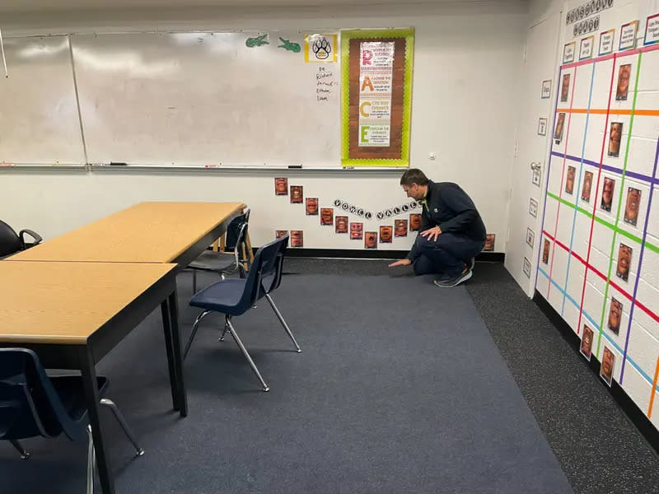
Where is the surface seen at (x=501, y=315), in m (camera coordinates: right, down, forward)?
(1.19, 0.48, 3.39)

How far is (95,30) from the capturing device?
429cm

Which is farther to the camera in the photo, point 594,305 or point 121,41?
point 121,41

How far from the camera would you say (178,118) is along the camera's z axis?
4.43 metres

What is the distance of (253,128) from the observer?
4.41 meters

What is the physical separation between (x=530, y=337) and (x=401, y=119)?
2165mm

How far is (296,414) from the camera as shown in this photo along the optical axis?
2.33 metres

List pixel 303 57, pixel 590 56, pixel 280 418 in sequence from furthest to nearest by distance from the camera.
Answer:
pixel 303 57, pixel 590 56, pixel 280 418

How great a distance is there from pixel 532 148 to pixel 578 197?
1007mm

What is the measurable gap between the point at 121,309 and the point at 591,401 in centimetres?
220

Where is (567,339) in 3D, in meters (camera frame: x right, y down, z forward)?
(1.46, 0.57, 3.00)

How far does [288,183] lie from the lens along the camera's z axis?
4.52 meters

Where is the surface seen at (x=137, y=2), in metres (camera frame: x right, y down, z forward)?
(-1.56, -1.99, 3.97)

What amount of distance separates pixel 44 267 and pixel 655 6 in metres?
2.94

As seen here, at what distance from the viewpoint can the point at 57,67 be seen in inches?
173

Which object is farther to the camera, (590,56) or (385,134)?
(385,134)

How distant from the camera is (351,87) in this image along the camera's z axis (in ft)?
13.9

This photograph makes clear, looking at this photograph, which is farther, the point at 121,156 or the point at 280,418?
the point at 121,156

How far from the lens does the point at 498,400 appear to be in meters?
2.42

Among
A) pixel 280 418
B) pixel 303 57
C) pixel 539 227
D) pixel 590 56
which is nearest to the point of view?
pixel 280 418

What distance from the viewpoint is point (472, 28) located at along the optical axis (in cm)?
406

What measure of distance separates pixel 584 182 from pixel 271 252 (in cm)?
181

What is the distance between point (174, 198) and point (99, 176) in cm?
76
